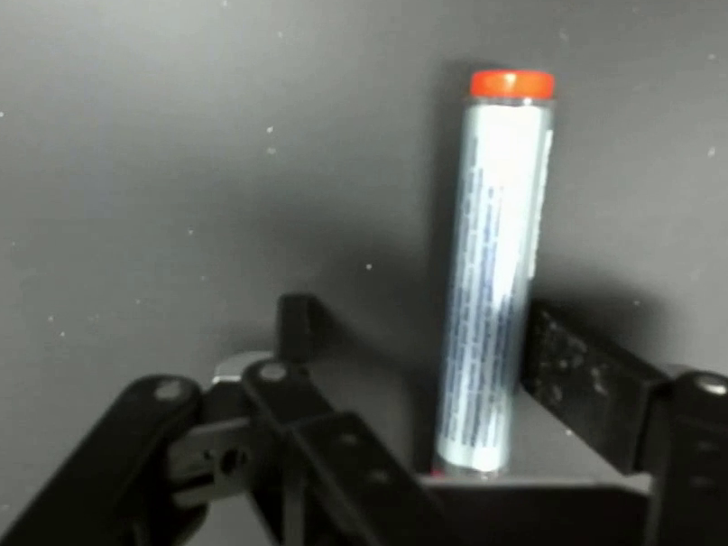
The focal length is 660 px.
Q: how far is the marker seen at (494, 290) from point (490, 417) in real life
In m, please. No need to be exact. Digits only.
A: 0.03
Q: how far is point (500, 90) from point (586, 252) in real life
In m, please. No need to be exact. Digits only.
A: 0.05
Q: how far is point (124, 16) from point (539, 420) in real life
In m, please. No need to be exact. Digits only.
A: 0.14
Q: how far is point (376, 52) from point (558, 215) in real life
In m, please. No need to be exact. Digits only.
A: 0.06
